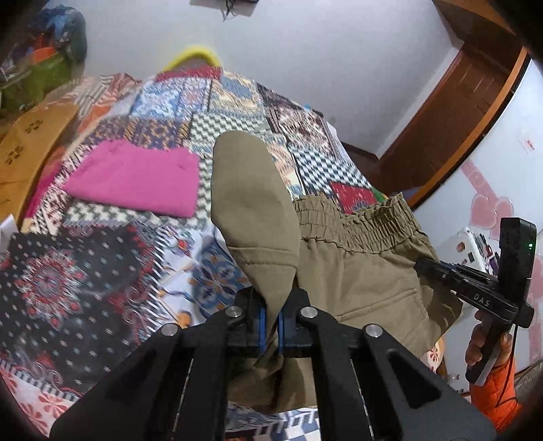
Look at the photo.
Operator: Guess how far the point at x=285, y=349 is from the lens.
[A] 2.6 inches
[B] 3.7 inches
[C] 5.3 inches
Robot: [A]
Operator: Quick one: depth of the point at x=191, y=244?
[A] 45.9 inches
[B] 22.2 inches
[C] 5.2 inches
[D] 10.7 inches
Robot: [D]
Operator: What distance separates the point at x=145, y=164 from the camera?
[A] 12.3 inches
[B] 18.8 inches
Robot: [A]
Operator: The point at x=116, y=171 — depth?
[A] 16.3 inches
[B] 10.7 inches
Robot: [B]
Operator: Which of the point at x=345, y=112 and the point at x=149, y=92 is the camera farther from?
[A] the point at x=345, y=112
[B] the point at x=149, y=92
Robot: [A]
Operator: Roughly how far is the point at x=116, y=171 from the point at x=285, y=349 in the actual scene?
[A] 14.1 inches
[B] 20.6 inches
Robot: [A]
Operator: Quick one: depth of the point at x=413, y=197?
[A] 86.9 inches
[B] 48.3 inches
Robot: [B]
